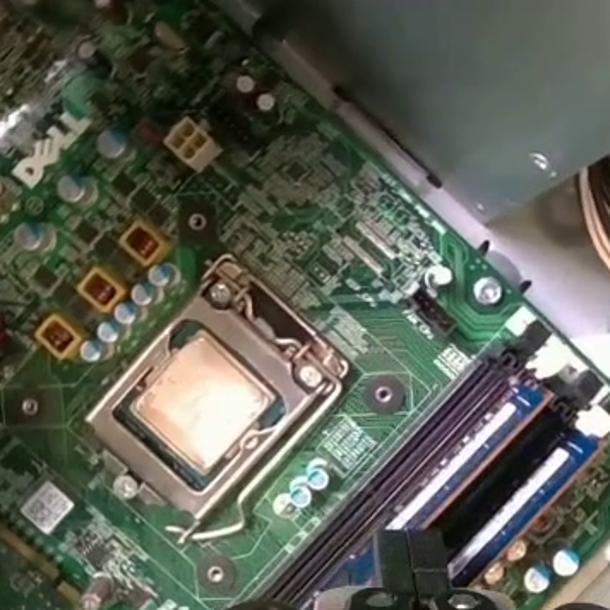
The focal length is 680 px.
> Moving the green motherboard seen at column 143, row 203 horizontally to reach the CPU socket: right or left?
[1] left
[2] right
[2] right
> To bring the green motherboard seen at column 143, row 203 over to the CPU socket, does the robot need to move it down or up in the image?
[1] up
[2] down
[2] down
> Is the 0.1 metres opening of the gripper wide enough for the CPU socket?
[1] No
[2] Yes
[2] Yes
